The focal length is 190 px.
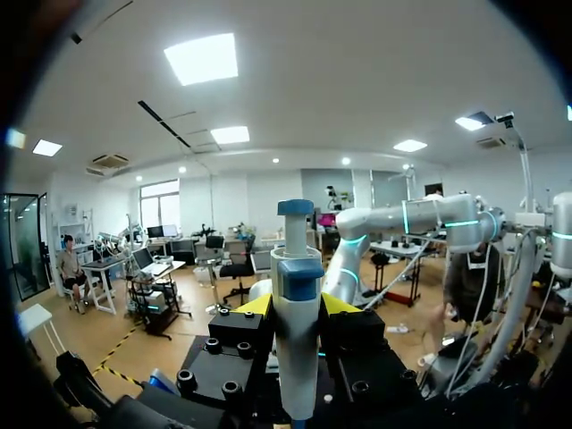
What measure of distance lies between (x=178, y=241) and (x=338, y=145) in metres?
4.83

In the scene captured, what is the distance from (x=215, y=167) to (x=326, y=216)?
3301 mm

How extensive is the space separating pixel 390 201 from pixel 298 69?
18.018ft

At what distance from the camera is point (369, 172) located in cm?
575.6

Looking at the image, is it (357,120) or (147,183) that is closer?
(357,120)

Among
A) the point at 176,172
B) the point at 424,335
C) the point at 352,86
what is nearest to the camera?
the point at 424,335

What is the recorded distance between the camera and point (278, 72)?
1433 millimetres

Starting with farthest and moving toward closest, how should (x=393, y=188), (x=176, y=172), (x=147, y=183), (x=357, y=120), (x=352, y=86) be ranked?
(x=393, y=188) > (x=147, y=183) > (x=176, y=172) > (x=357, y=120) > (x=352, y=86)

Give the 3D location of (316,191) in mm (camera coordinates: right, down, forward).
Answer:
(637, -950, 5537)

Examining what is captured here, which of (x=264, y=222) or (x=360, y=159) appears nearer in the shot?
(x=360, y=159)

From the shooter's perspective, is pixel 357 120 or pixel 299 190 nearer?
pixel 357 120

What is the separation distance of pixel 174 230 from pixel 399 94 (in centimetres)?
603.5

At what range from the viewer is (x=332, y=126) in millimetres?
2863

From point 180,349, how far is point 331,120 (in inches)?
141.90

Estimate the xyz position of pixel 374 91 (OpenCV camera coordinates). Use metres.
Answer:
(0.954, -1.587, 1.721)

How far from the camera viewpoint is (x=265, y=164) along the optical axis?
4.69 meters

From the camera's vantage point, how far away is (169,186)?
4767mm

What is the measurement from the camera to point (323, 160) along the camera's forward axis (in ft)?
15.36

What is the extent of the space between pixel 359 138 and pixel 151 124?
3664 millimetres

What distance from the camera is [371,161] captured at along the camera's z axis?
4787 mm

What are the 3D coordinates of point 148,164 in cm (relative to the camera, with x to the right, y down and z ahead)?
(-329.6, -133.0, 318.1)

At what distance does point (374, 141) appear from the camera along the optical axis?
3509 mm

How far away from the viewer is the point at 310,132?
3.10 meters
